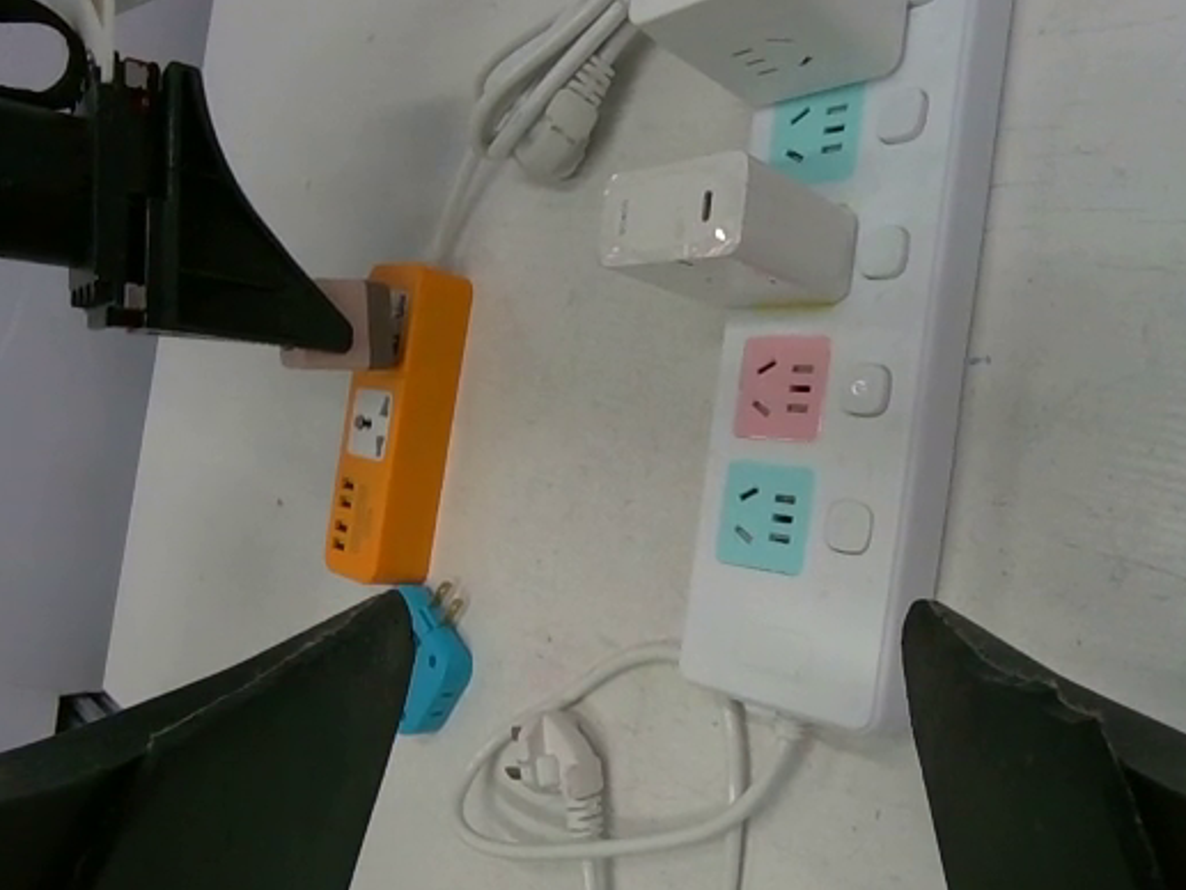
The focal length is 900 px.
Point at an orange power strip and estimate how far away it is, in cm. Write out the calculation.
Position in the image: (400, 411)
Endpoints: (373, 584), (423, 267)
Size in pixels = sqrt((423 - 373)**2 + (584 - 267)**2) = 321 px
Actual size ~ 15.5 cm
Distance = focal length * actual size / size in pixels = 900 * 15.5 / 321 = 43.5 cm
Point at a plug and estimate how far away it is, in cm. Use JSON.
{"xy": [721, 228], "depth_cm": 23.9}
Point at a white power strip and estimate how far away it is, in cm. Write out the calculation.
Position in the image: (838, 395)
Endpoints: (729, 314), (966, 346)
Size in pixels = sqrt((966 - 729)**2 + (346 - 314)**2) = 239 px
Actual size ~ 7.9 cm
Distance = focal length * actual size / size in pixels = 900 * 7.9 / 239 = 29.7 cm
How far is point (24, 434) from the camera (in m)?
0.710
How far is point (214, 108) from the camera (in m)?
0.683
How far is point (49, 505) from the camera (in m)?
0.735
